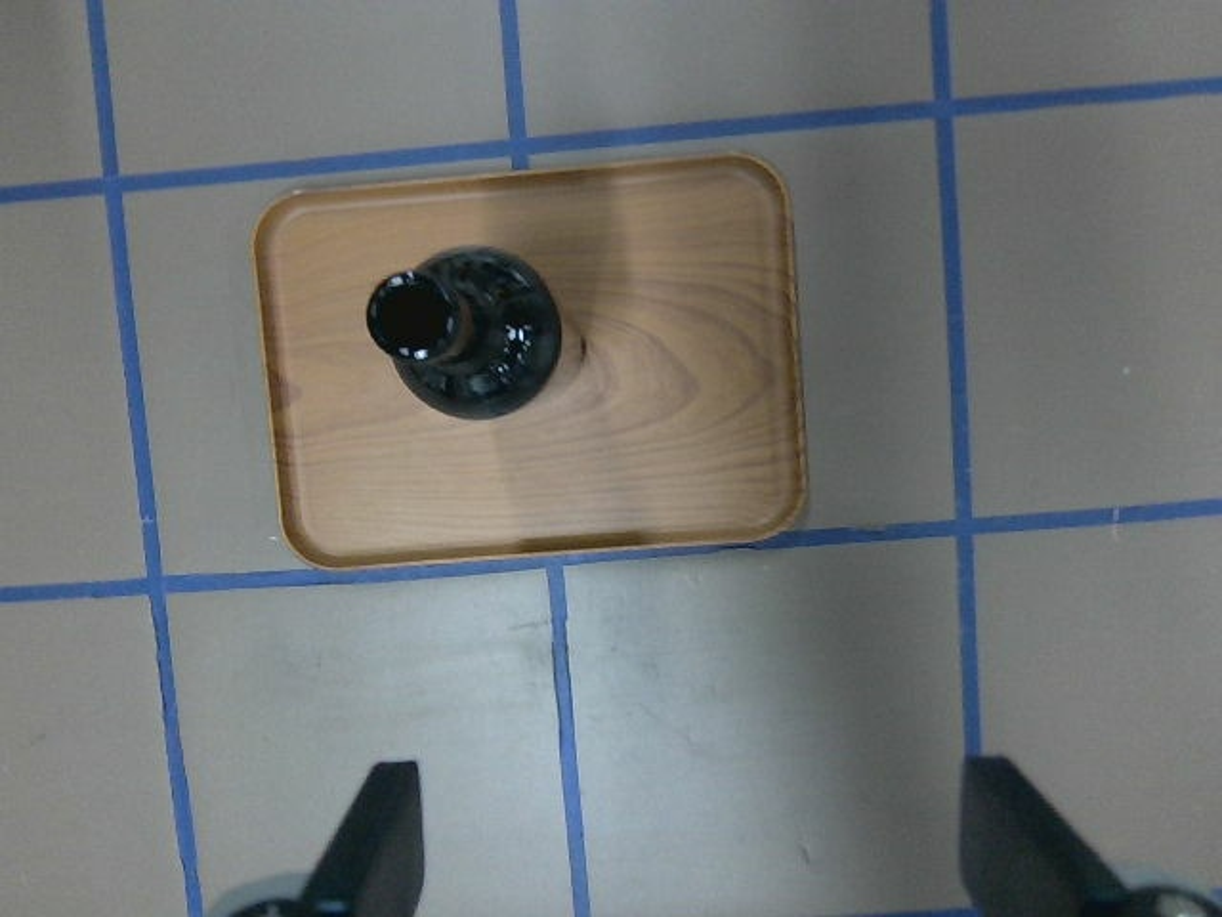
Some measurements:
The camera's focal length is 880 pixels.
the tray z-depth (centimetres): 51.7
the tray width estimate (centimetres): 22.0
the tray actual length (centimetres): 31.0
